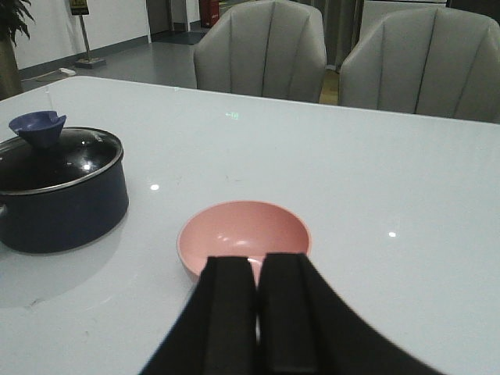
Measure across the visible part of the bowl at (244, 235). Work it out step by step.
True span ≈ 13.2 cm
Opposite edges: (180, 233), (309, 248)
Span in pixels = √((309 − 180)² + (248 − 233)²) = 130 px
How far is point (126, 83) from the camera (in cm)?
104.7
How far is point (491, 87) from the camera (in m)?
1.038
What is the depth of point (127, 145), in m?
0.708
